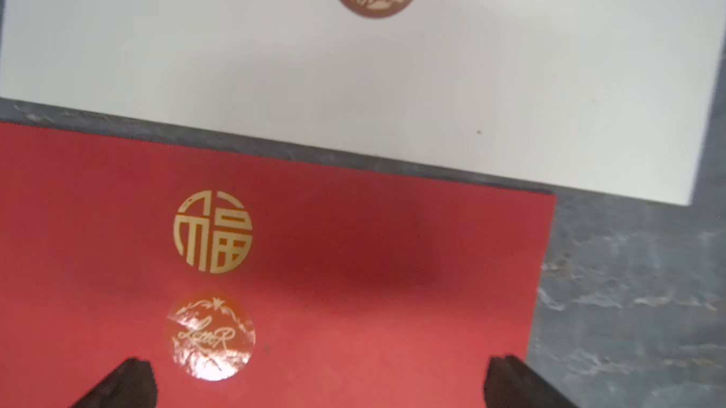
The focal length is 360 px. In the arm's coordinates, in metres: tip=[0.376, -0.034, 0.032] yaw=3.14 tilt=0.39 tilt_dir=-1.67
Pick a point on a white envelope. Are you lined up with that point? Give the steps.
White envelope: at (364, 67)
Going straight down, the gripper lands at: (315, 325)
Gap right in the image ≈ 0.016 m
Gap up in the image ≈ 0.079 m
Image right, in the arm's axes = (cos(yaw), sin(yaw)) = (cos(3.14), sin(3.14)) = (-1.000, 0.002)
Image up, in the arm's axes = (-sin(yaw), cos(yaw)) = (-0.002, -1.000)
Move = gap right × image right + gap up × image up = 0.016 × (-1.000, 0.002) + 0.079 × (-0.002, -1.000) = (-0.016, -0.079) m
Target = tip + move = (0.376, -0.034) + (-0.016, -0.079) = (0.360, -0.113) m
Distance to move = √((-0.016)² + (-0.079)²) = 0.081 m
Lined up (within 0.02 m)? 0.081 ≥ 0.02, so no
